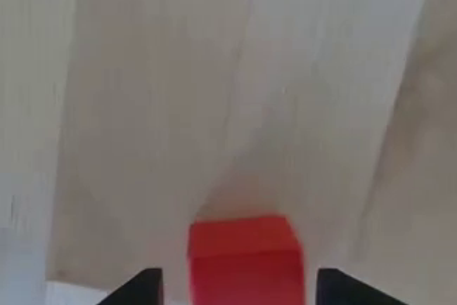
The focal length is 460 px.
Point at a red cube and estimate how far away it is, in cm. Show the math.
Location: (246, 287)
Edge pixels: (190, 292), (304, 282)
Apparent size = √((304 − 190)² + (292 − 282)²) = 114 px
Real size ≈ 2.9 cm
Distance = focal length × real size / apparent size = 460 × 2.9 / 114 = 11.7 cm
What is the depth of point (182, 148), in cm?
13.3
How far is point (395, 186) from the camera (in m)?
0.136
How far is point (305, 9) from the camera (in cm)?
12.2
